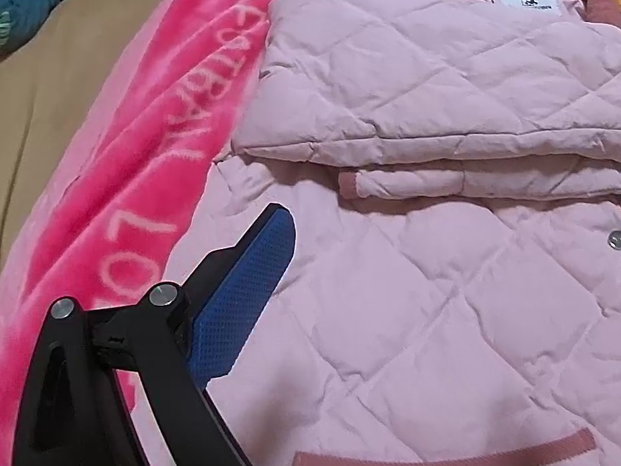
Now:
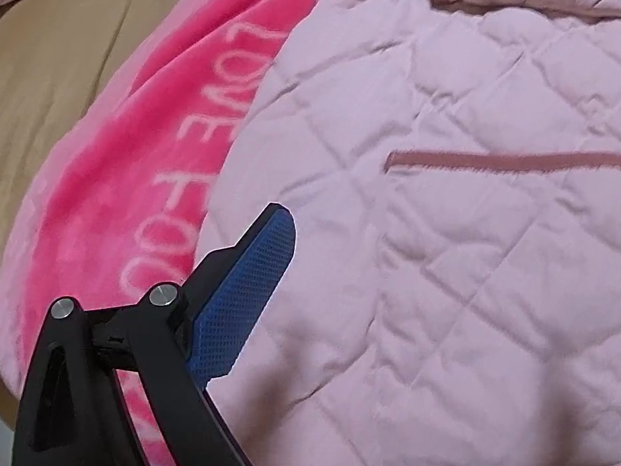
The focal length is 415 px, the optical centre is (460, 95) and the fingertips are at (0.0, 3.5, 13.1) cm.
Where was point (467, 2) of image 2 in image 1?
[385, 198]
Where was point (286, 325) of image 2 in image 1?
out of view
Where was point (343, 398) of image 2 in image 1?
out of view
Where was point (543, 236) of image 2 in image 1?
out of view
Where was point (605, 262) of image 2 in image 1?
out of view
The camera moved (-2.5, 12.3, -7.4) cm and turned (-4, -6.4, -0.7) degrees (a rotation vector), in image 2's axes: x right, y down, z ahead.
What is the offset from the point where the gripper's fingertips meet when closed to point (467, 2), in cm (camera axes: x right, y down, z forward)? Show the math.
In image 1: (385, 198)
Lens distortion: small
With the camera's turn undone = (385, 198) rotated by (4, 6.4, 0.7) degrees = (432, 166)
Disparity in y = 166 - 2 = 164 px
Pixels from centre = 166 - 95 = 71 px
Depth = (focal length * move down - pixels from centre * move ahead) / disparity = (415 * 12.3 - 71 * (-7.4)) / 164 = (5104.5 - (-525.4)) / 164 = 5629.9 / 164 = 34.3 cm
Right of the camera = (x - centre x) * depth / focal length = (467 - 460) * 34.3 / 415 = 0.6 cm
Down from the camera = (y - centre y) * depth / focal length = (2 - 95) * 34.3 / 415 = -7.7 cm
From the fingertips = (right, down, depth) - fingertips = (0.6, -7.7, 34.3) - (0.0, 3.5, 13.1) = (0.6, -11.2, 21.2) cm
Is that point where the fingertips would close? no
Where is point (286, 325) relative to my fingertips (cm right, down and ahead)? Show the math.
In image 1: out of view, so can't triangulate
Depth by eye: about 14.2 cm
Right of the camera: about -7.2 cm
Down from the camera: about 9.6 cm
From the fingertips = (right, down, depth) - fingertips = (-7.2, 9.6, 14.2) - (0.0, 3.5, 13.1) = (-7.2, 6.1, 1.1) cm
Is that point where the fingertips would close? no
